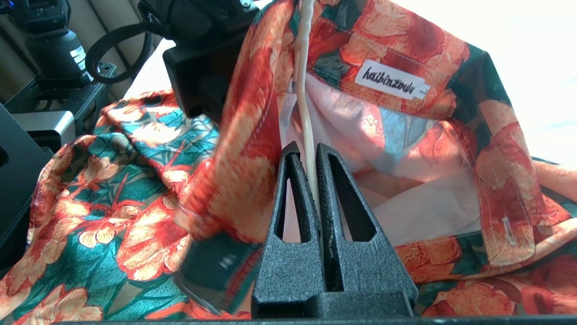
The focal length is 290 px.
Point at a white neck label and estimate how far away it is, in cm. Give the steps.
Pixel: (379, 77)
Endpoints: (389, 93), (397, 69)
Size in pixels = sqrt((397 - 389)**2 + (93 - 69)**2) = 25 px
Actual size ~ 1.4 cm
Distance from the camera = focal length * actual size / size in pixels = 290 * 1.4 / 25 = 16.2 cm
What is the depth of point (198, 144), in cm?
34.3
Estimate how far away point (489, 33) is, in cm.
45.0
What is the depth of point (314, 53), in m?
0.15
